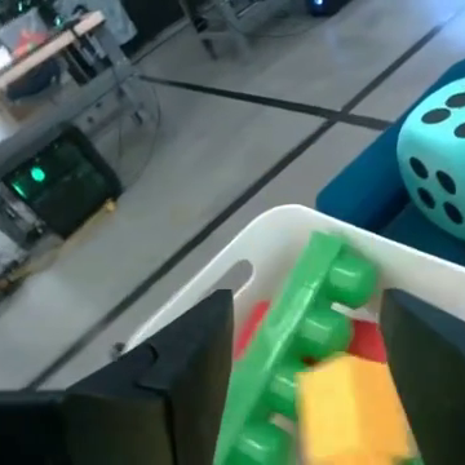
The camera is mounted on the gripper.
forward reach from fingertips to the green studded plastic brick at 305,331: 8.4 centimetres
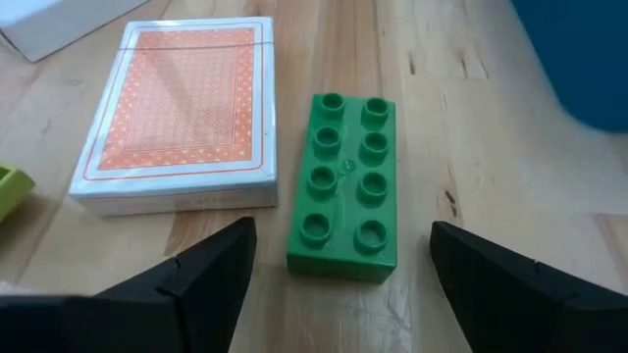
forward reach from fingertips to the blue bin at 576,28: 5.6 centimetres
